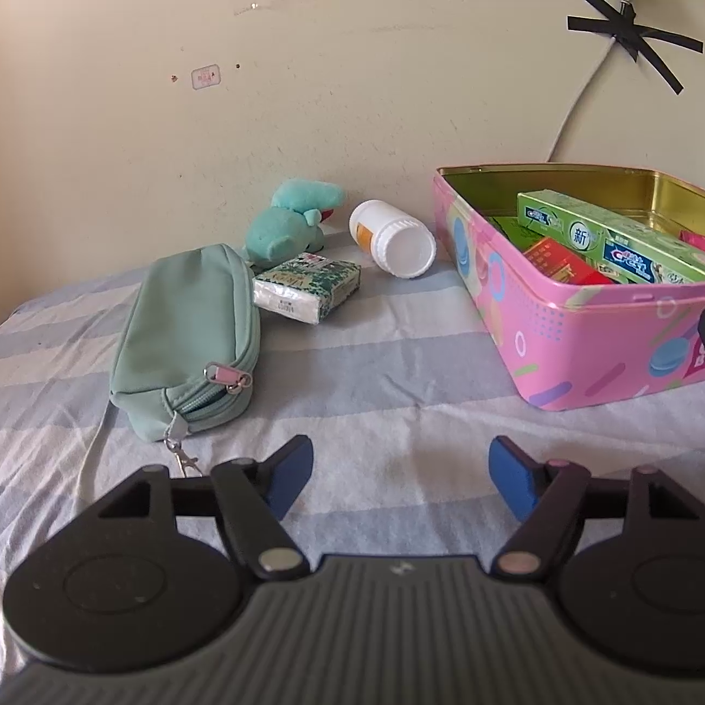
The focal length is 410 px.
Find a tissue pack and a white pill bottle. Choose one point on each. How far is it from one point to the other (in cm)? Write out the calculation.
Tissue pack: pixel (307, 288), depth: about 26.5 cm
White pill bottle: pixel (393, 239), depth: about 30.7 cm
Gap across the image: about 7.3 cm
Depth gap = 30.7 - 26.5 = 4.2 cm
Straight-line distance = sqrt(gap across the image^2 + depth gap^2) = sqrt(7.3^2 + 4.2^2) = 8.4 cm
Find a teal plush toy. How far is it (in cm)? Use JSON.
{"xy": [290, 225], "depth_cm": 35.7}
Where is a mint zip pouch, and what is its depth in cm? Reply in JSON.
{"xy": [187, 337], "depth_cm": 25.3}
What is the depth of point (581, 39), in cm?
33.9
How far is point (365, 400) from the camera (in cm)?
22.0
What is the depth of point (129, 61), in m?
0.297
